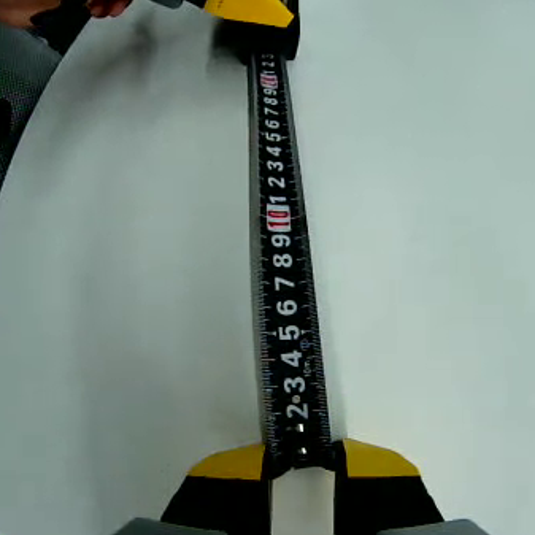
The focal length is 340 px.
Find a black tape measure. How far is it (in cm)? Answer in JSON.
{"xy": [297, 437], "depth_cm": 10.6}
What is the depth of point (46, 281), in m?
0.158
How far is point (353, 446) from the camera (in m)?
0.099
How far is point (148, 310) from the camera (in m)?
0.152
